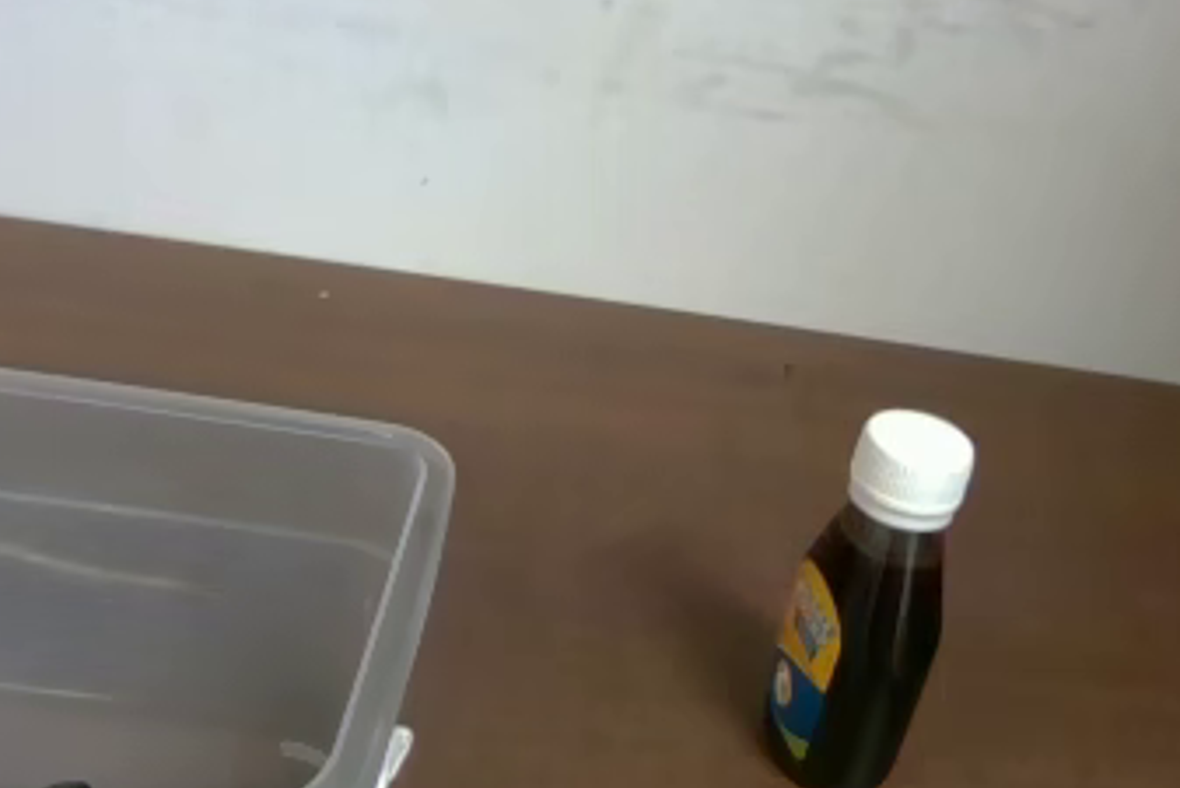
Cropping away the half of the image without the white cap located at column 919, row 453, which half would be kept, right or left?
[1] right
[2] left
1
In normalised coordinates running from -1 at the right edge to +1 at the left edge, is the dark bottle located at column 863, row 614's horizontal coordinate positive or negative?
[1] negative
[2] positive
1
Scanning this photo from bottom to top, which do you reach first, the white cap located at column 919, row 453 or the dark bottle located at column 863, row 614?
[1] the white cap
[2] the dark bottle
2
